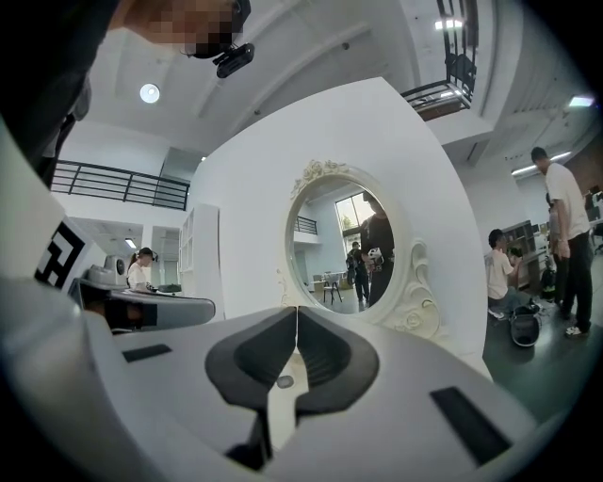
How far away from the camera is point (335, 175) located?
534mm

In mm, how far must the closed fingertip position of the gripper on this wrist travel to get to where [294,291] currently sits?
549

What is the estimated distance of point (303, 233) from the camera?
0.67 meters

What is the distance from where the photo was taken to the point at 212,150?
12.741ft

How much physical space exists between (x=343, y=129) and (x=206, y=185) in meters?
2.15

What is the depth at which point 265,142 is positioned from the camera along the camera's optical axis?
3.096ft

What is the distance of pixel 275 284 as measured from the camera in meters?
0.72

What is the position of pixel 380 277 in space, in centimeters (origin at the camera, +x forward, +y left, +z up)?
(43.8, -27.0, -13.7)

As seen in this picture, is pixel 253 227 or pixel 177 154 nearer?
pixel 253 227

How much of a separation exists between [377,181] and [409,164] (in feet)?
0.43

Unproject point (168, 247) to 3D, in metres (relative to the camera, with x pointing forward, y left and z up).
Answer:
(3.179, 3.761, -0.286)

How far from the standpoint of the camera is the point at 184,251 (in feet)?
4.60

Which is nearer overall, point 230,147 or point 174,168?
point 230,147

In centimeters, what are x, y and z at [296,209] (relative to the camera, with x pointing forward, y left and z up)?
(67.8, 2.1, 13.4)

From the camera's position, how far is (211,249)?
1235mm

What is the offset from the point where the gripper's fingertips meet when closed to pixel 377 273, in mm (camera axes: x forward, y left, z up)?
(340, -271, -72)

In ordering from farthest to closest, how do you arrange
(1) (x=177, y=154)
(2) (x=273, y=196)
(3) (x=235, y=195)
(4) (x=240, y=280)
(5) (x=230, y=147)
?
(1) (x=177, y=154)
(5) (x=230, y=147)
(3) (x=235, y=195)
(4) (x=240, y=280)
(2) (x=273, y=196)

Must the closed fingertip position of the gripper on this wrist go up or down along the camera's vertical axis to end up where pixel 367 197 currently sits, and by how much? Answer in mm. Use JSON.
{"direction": "up", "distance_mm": 197}

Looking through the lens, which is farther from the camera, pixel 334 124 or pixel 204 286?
pixel 204 286

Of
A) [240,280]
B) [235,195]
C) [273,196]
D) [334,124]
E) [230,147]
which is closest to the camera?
[334,124]

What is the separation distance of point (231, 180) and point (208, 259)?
78.9cm

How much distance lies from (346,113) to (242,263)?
1085mm

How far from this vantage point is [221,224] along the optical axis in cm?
128.3

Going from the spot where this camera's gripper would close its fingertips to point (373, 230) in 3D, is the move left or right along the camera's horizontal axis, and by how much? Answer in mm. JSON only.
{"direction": "right", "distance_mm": 263}

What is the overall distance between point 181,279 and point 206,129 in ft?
15.41

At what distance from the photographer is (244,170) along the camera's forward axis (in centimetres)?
109.0

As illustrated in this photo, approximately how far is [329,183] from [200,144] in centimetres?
528.2
